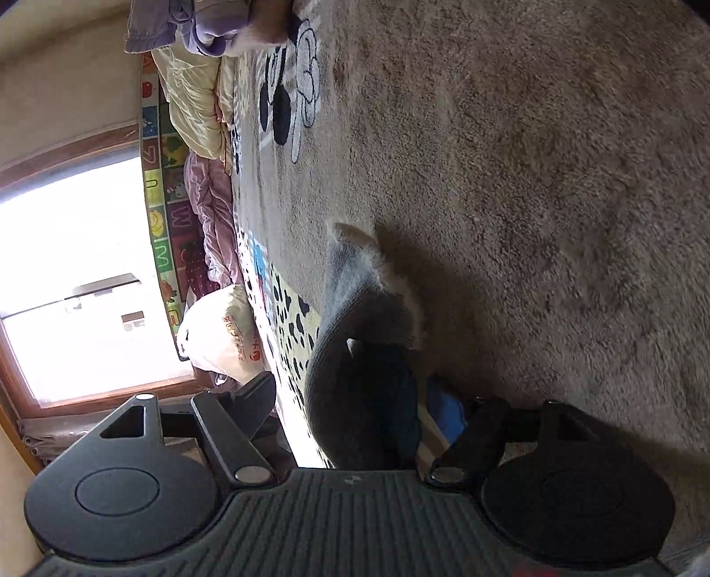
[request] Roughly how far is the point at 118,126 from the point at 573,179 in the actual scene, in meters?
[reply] I'd say 1.785 meters.
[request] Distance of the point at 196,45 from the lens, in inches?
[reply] Depth: 11.5 inches.
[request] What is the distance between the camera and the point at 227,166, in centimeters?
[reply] 98.8 centimeters, roughly.
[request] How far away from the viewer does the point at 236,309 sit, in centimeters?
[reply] I'd estimate 102.5 centimeters.
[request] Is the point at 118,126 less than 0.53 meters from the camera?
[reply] nope
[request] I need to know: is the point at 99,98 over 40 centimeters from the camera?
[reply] yep
